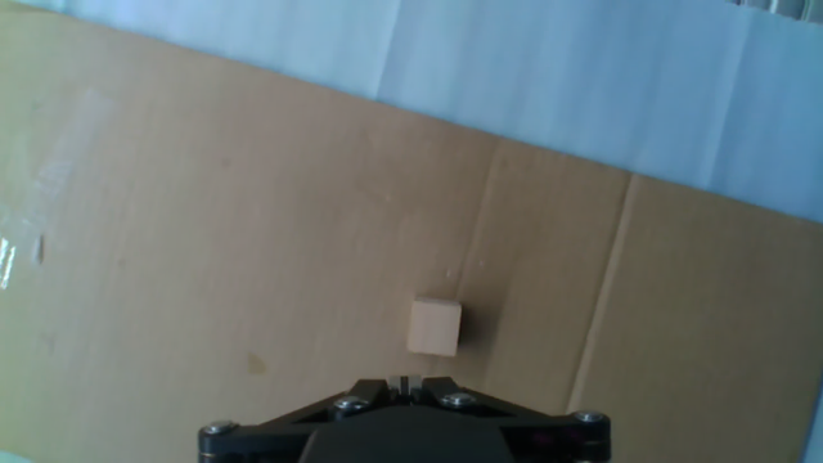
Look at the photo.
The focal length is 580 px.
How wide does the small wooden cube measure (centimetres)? 2.9
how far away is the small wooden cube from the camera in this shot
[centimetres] 34.7
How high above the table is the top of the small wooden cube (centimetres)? 3.0
